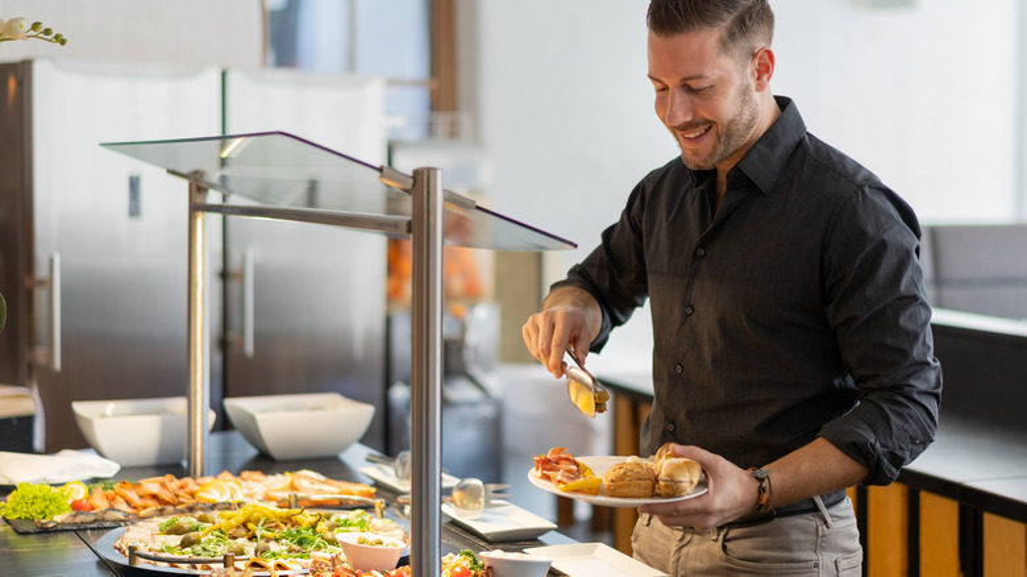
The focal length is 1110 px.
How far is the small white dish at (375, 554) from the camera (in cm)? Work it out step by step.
Opposite edges: (338, 543), (406, 544)
Actual span ≈ 8.3 cm
Span in pixels = √((406 − 338)² + (544 − 543)²) = 68 px
Distance = focal length × actual span ÷ span in pixels = 1110 × 8.3 ÷ 68 = 135.5 cm
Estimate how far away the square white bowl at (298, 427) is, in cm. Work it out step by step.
Opposite edges: (228, 418), (375, 410)
Actual span ≈ 29.6 cm
Span in pixels = √((375 − 228)² + (418 − 410)²) = 147 px
Distance = focal length × actual span ÷ span in pixels = 1110 × 29.6 ÷ 147 = 223.5 cm
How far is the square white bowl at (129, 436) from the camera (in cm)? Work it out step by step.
Opposite edges: (78, 427), (187, 422)
Actual span ≈ 21.2 cm
Span in pixels = √((187 − 78)² + (427 − 422)²) = 109 px
Distance = focal length × actual span ÷ span in pixels = 1110 × 21.2 ÷ 109 = 215.9 cm
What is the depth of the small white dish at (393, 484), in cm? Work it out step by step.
Opposite edges: (358, 470), (456, 484)
Actual span ≈ 17.6 cm
Span in pixels = √((456 − 358)² + (484 − 470)²) = 99 px
Distance = focal length × actual span ÷ span in pixels = 1110 × 17.6 ÷ 99 = 197.3 cm
